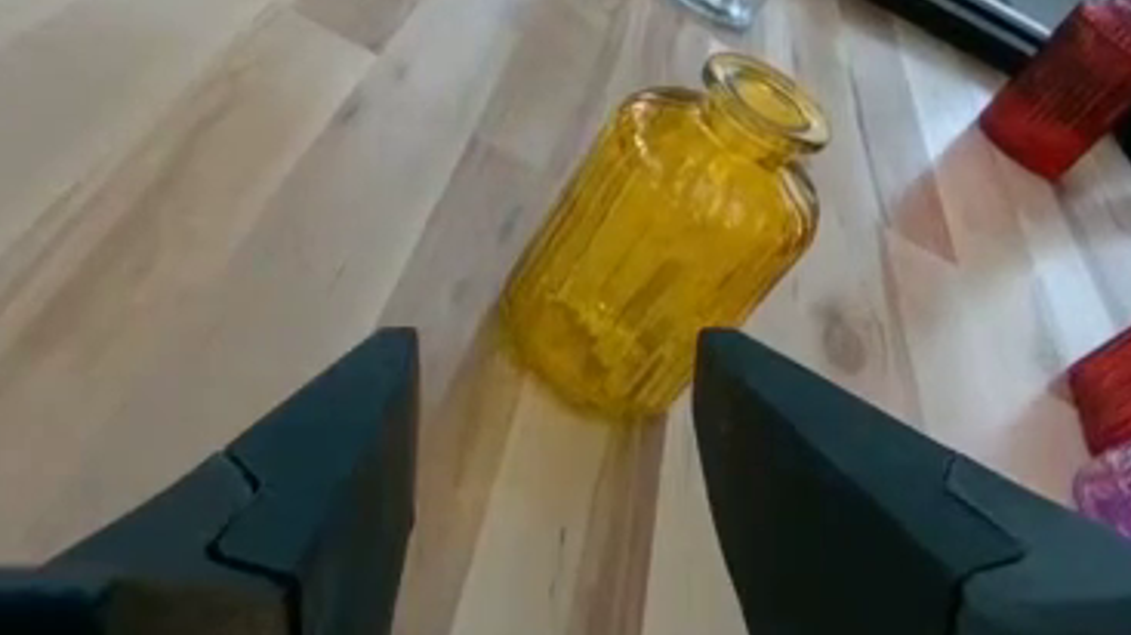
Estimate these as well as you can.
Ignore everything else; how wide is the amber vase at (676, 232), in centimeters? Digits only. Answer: 5.8
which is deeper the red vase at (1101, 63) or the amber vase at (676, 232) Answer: red vase
